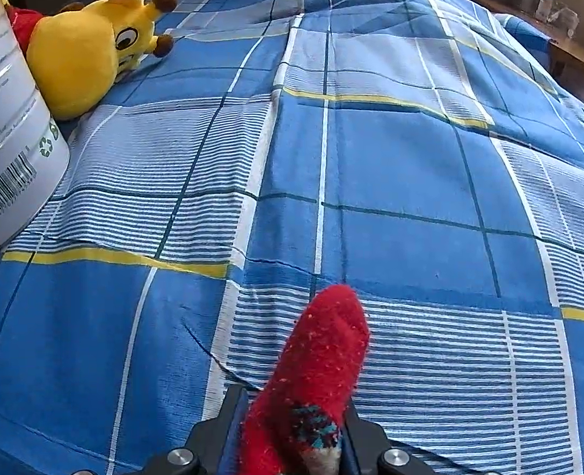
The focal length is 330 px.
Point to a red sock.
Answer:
[311, 416]

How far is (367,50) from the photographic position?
0.949 ft

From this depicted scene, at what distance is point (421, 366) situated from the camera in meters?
0.12

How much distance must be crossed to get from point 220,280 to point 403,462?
0.10m

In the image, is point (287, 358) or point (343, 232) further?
point (343, 232)

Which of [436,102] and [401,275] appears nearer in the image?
[401,275]

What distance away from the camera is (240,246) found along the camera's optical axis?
0.15 m

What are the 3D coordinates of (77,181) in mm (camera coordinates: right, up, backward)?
(-141, 45, -186)

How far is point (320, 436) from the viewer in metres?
0.08

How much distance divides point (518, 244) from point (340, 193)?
0.11 m

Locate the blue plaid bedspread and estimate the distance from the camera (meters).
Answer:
(429, 201), 0.174 meters

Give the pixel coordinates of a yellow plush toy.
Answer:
(90,50)

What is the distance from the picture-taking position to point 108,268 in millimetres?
145

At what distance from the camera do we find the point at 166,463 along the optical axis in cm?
6.2

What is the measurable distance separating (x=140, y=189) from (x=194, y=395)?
0.12 m

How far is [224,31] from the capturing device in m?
0.36

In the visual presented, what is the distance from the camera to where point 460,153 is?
7.86 inches

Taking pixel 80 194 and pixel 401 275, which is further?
pixel 80 194

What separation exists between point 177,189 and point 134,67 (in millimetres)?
211

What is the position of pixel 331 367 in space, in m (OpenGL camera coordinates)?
(0.011, -0.037, -0.088)
